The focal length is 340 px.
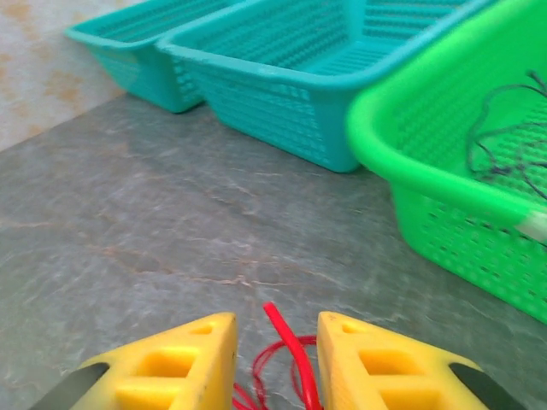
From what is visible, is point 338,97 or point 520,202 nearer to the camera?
point 520,202

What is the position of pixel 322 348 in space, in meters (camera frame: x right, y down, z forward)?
(0.012, 0.039, 0.088)

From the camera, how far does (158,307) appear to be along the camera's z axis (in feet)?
0.753

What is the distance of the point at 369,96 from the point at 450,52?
0.285 ft

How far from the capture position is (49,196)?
35.8 centimetres

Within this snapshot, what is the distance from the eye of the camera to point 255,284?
231 mm

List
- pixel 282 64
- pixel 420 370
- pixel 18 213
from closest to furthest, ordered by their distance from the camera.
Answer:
pixel 420 370, pixel 18 213, pixel 282 64

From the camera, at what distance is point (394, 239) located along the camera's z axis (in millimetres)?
238

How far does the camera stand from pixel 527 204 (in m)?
0.115

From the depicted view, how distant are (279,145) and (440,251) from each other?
190mm

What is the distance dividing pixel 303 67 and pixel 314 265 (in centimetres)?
33.9

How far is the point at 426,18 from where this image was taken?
1.455ft

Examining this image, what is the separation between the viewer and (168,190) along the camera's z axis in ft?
1.079

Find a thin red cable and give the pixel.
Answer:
(286, 337)

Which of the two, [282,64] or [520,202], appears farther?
[282,64]

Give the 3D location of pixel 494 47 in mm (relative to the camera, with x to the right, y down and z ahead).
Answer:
(174, -124, 265)

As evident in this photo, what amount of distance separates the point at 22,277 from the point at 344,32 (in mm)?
511

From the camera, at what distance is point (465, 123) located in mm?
268
